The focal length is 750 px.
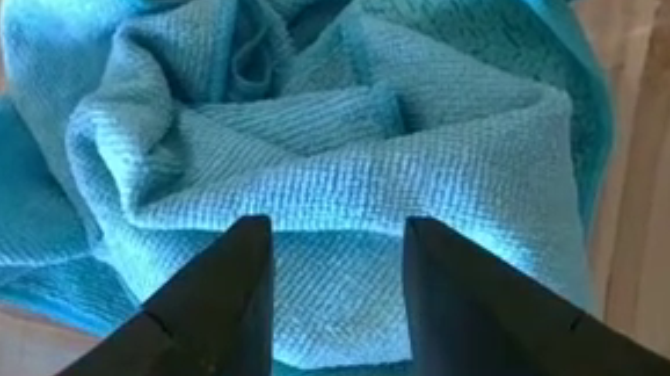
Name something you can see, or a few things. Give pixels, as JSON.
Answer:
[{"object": "teal towels", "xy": [297, 142]}]

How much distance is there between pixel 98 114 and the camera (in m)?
0.20

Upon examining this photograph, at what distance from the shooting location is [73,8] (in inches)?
8.44

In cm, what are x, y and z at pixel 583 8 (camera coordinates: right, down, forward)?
(9.8, -7.2, 30.1)

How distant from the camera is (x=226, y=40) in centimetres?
21.0

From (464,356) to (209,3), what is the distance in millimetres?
157

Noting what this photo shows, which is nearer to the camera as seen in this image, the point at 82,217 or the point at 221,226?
the point at 221,226

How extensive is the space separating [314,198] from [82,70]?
0.11 metres

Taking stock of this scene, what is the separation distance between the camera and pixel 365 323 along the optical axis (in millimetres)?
185

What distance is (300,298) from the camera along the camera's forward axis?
186 mm

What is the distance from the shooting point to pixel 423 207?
178mm

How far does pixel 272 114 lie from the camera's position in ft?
0.66

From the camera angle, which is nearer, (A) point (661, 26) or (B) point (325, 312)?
(B) point (325, 312)

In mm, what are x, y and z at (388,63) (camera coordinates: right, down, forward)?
(14, -33, 200)

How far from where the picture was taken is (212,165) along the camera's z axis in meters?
0.19

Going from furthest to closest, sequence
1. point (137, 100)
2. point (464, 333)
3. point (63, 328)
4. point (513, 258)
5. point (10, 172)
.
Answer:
point (63, 328)
point (10, 172)
point (137, 100)
point (513, 258)
point (464, 333)

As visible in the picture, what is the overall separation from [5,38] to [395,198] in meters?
0.15

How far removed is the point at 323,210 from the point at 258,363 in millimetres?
93
